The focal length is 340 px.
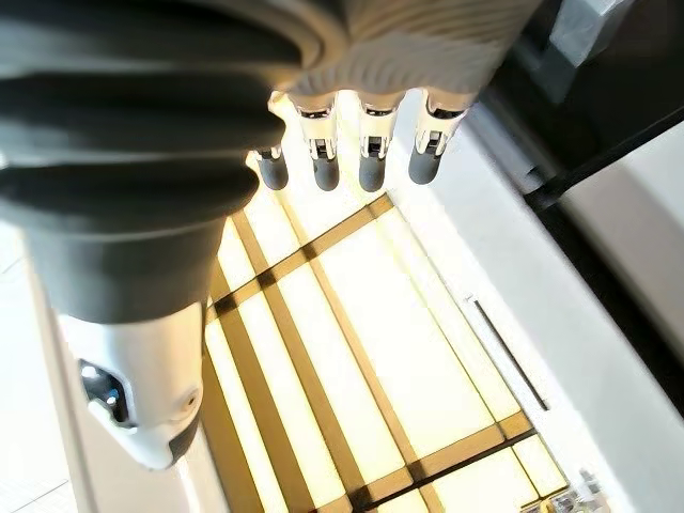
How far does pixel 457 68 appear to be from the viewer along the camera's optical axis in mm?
78

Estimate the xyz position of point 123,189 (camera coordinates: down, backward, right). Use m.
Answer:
(-0.012, -0.050, -0.030)

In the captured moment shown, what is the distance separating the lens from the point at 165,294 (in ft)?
0.212

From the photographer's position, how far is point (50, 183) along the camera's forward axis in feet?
0.156

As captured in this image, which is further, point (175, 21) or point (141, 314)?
point (141, 314)

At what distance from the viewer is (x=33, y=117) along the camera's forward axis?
0.043m

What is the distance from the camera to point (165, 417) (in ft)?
0.282

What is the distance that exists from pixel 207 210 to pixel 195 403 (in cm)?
6.1

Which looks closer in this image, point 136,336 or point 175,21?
point 175,21

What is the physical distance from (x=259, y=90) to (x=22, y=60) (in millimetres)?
31

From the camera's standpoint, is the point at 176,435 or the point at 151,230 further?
the point at 176,435

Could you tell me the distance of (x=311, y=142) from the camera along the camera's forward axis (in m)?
0.149

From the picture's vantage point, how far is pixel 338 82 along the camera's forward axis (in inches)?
3.22

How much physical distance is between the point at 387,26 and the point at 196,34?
0.123 ft

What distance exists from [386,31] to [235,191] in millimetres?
42

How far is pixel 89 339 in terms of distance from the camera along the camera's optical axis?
0.067 meters

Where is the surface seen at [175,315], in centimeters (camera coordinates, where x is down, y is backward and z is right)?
(0.9, -7.0, -3.1)

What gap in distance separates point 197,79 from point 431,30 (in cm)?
4.7

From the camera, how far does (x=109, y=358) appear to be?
70 millimetres

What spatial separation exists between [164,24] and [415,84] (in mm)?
62

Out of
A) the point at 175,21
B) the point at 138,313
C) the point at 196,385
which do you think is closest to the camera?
the point at 175,21

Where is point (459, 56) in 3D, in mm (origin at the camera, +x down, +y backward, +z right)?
(-47, -74, 29)

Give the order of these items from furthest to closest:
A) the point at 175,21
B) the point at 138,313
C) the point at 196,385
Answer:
the point at 196,385
the point at 138,313
the point at 175,21
